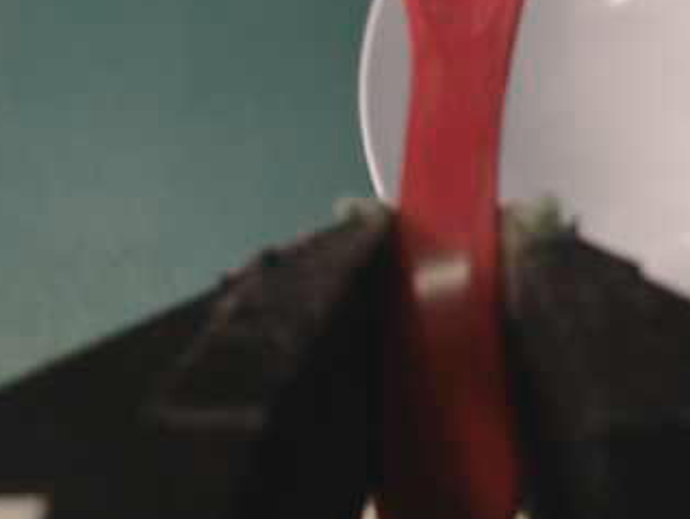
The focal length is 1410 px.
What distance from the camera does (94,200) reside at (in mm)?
455

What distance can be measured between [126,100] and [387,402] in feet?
1.05

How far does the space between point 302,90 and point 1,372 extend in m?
0.13

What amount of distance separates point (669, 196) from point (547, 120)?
1.61 inches

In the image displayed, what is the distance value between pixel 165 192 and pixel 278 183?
1.50 inches

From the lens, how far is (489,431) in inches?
6.04

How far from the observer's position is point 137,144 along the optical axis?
0.45 m

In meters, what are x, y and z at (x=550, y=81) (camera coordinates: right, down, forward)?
(0.058, -0.050, 0.395)

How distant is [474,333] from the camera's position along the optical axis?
0.511 ft

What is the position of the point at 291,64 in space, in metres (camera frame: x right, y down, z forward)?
(-0.017, -0.061, 0.441)

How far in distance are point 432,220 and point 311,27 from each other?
29.1 cm

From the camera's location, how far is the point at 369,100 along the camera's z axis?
0.36m

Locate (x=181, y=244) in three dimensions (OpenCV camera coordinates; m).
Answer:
(-0.050, -0.005, 0.440)

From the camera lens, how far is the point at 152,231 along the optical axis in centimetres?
44.4

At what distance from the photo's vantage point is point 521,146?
391 millimetres

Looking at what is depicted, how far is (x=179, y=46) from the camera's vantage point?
458 millimetres

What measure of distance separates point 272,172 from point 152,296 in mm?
52

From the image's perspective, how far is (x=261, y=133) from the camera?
43.9 cm
